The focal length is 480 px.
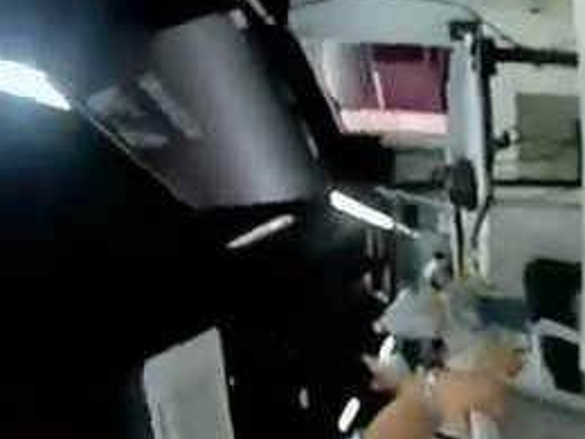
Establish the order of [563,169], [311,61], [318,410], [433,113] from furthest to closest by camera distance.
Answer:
[318,410]
[563,169]
[433,113]
[311,61]

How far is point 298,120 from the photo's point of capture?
838 millimetres

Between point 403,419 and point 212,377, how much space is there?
253.7cm

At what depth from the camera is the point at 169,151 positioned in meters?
0.926

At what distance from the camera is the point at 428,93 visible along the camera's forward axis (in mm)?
781

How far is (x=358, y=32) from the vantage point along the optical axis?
66.8 cm

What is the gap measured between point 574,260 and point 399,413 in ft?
4.549

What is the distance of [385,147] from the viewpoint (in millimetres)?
5119

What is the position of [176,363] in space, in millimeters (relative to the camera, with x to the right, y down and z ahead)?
(-702, 769, 2621)

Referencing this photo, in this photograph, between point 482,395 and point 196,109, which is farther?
point 196,109

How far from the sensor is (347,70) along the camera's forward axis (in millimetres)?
761

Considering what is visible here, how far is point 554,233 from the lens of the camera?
5.279 ft

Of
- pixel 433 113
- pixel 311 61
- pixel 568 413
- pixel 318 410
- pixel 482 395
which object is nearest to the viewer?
pixel 482 395

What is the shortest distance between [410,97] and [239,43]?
0.327 m

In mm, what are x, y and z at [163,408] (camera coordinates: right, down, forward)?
(-762, 953, 2409)

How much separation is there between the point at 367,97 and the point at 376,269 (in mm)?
4190

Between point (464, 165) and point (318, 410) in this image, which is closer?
point (464, 165)

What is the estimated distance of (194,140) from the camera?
0.893 metres

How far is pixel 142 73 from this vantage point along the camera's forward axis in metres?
0.696

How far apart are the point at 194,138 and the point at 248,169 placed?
0.162 meters

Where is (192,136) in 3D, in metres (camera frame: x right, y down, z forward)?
(-0.193, -0.159, 0.874)

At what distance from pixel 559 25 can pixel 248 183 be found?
1583mm

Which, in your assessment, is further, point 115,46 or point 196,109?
point 196,109
